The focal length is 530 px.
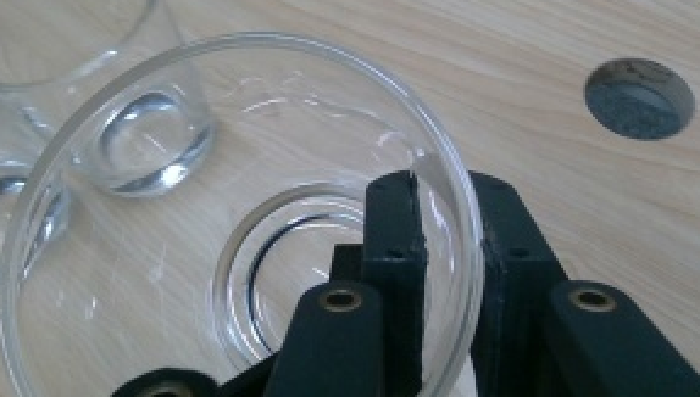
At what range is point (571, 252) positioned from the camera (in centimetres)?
20.7

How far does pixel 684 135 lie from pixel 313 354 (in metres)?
0.228

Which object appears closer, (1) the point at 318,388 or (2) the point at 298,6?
(1) the point at 318,388

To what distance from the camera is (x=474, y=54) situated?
26.4cm

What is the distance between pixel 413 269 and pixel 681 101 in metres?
0.222

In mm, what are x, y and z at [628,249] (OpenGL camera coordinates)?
(112, -21, -204)

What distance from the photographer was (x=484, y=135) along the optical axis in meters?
0.240

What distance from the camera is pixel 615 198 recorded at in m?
0.216

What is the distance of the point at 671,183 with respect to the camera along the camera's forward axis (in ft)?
0.705

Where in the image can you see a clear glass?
[242,256]

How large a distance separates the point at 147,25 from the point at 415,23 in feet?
0.478

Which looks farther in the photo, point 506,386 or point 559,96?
point 559,96

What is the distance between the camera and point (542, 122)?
0.239m

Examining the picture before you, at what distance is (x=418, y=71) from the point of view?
264 millimetres

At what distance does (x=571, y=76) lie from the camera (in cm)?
24.9

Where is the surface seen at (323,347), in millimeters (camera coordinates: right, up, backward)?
(-3, -18, -64)

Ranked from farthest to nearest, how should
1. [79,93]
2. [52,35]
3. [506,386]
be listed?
[52,35]
[79,93]
[506,386]

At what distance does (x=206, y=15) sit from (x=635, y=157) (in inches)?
9.41
